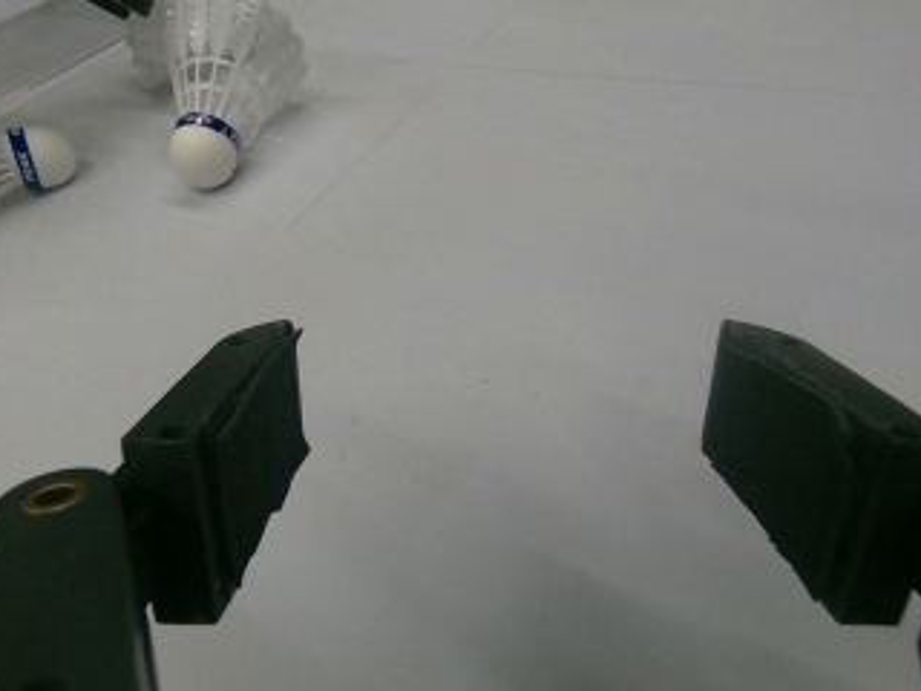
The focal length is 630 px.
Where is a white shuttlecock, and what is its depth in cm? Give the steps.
Pixel: (237, 64)
Edges: (176, 95), (296, 89)
Apparent size = √((296 − 176)² + (95 − 89)²) = 120 px
Real size ≈ 5.2 cm
Depth = focal length × real size / apparent size = 630 × 5.2 / 120 = 27.3 cm
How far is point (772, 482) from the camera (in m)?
0.082
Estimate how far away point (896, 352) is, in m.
0.153
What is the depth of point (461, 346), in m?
0.175
